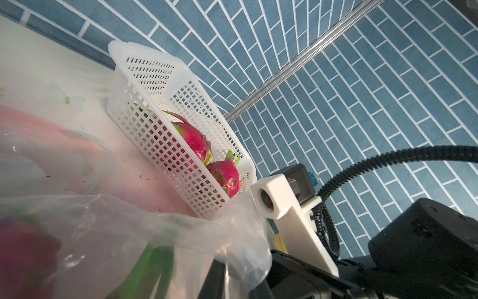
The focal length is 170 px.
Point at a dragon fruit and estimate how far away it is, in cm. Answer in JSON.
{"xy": [198, 142], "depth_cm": 30.6}
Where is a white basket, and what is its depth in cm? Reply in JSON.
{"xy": [155, 84], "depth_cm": 38.7}
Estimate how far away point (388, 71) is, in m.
0.564
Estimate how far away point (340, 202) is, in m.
0.614
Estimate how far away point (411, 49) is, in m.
0.541
